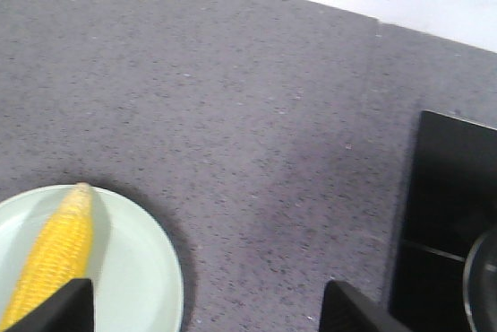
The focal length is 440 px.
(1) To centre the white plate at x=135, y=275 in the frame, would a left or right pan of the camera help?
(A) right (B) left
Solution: (B)
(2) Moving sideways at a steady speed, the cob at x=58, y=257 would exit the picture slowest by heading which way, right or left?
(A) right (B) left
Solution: (A)
